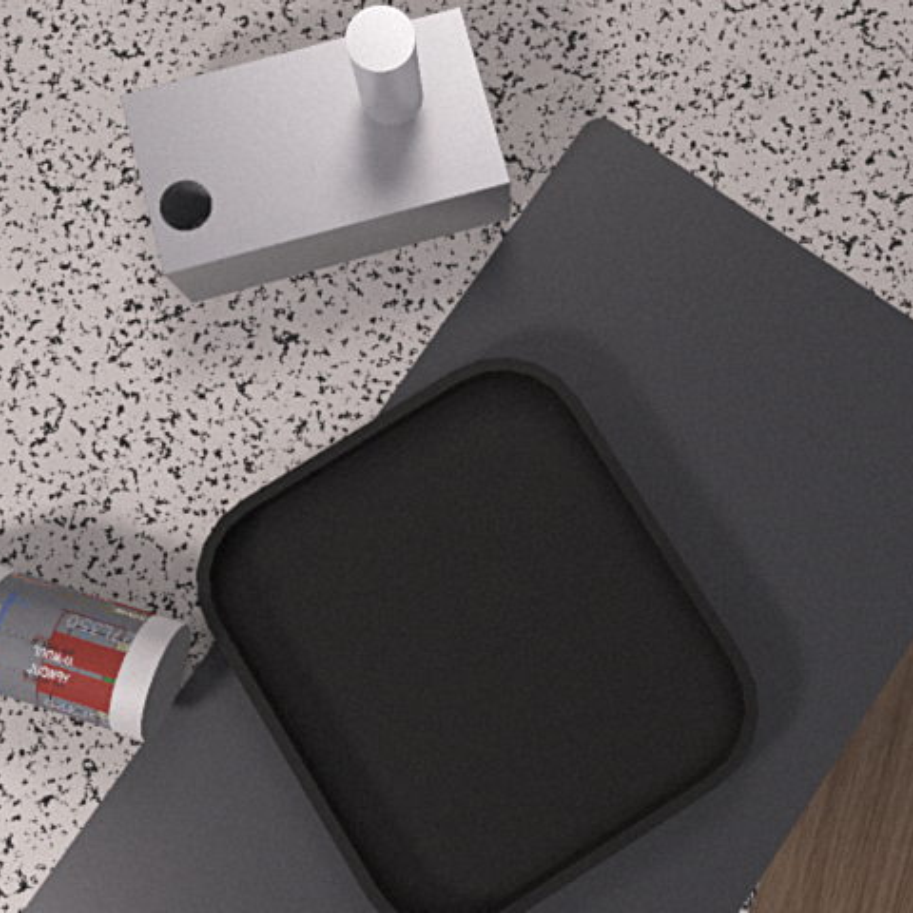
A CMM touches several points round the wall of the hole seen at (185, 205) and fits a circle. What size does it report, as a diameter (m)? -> 0.025
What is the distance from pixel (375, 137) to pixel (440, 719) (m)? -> 0.283
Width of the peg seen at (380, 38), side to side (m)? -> 0.030
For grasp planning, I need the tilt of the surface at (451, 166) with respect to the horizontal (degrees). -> 0
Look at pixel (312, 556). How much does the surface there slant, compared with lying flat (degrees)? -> 0
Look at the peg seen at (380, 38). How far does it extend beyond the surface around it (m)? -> 0.058
